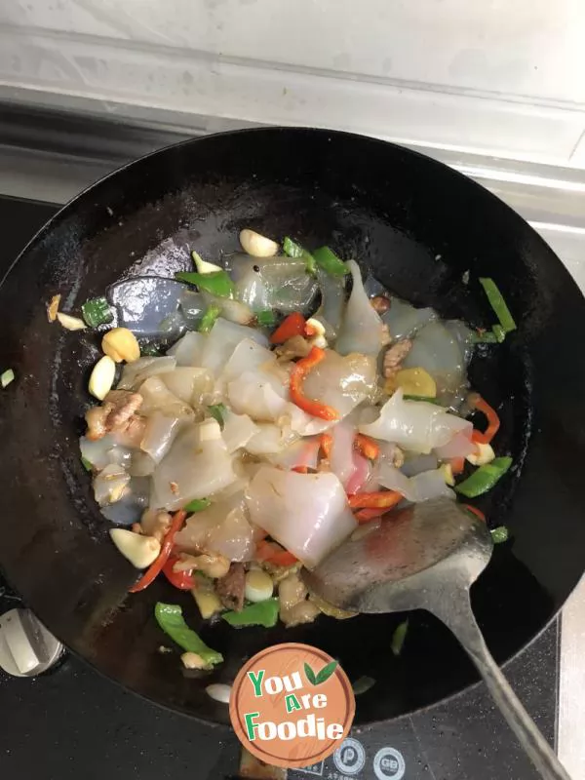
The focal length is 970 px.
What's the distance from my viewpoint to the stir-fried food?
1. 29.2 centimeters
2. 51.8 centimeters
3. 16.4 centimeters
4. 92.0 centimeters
2.
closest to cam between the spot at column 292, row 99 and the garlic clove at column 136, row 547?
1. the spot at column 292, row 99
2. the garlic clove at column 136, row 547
2.
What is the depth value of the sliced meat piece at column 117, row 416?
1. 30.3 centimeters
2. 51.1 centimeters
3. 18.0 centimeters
2.
